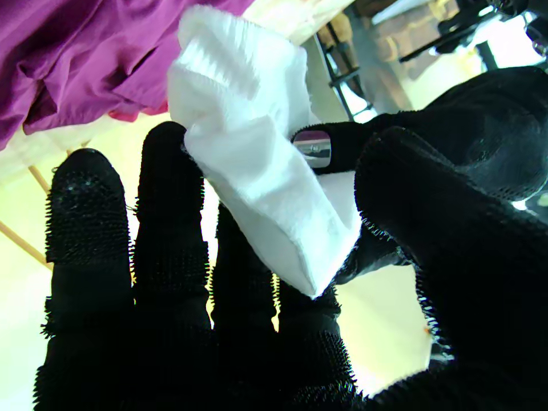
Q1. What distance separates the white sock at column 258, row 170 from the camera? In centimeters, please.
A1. ~8.5 centimeters

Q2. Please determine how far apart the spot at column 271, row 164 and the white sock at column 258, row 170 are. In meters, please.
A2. ~0.004 meters

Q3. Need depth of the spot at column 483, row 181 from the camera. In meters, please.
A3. ~0.129 meters

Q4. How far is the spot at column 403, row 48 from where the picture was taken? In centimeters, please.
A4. ~173.8 centimeters

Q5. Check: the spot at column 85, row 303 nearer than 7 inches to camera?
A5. yes

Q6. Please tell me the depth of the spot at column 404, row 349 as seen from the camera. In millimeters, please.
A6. ~1075 millimeters

